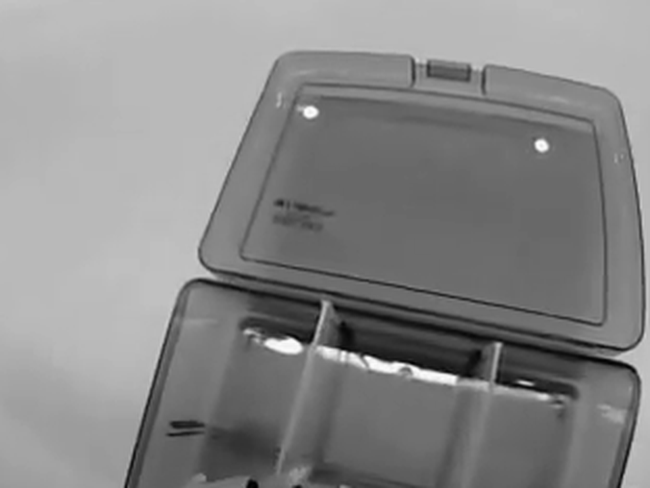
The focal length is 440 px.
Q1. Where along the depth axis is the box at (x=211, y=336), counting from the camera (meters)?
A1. Approximately 0.160 m.

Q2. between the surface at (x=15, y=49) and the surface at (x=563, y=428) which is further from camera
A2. The surface at (x=15, y=49).

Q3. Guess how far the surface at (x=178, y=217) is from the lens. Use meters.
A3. Approximately 0.217 m.

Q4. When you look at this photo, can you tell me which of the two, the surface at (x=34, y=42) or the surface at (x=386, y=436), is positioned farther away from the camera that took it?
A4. The surface at (x=34, y=42).

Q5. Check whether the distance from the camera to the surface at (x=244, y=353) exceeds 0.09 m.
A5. Yes.

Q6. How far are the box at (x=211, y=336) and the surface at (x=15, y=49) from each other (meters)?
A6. Approximately 0.418 m.

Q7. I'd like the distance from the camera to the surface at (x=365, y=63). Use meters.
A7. Approximately 0.190 m.

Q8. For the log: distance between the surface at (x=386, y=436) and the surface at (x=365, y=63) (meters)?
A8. Approximately 0.159 m.

